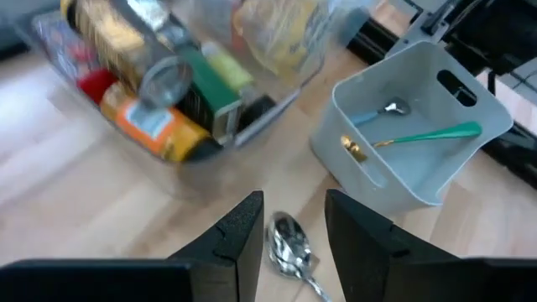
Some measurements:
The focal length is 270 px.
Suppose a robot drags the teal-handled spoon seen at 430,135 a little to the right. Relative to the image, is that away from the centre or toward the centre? away from the centre
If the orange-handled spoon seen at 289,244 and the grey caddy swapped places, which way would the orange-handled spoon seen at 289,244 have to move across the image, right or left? right
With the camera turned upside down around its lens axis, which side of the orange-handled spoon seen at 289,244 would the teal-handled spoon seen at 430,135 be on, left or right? left
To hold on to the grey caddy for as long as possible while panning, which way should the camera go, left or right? right
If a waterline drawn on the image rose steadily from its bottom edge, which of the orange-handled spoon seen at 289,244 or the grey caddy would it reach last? the grey caddy
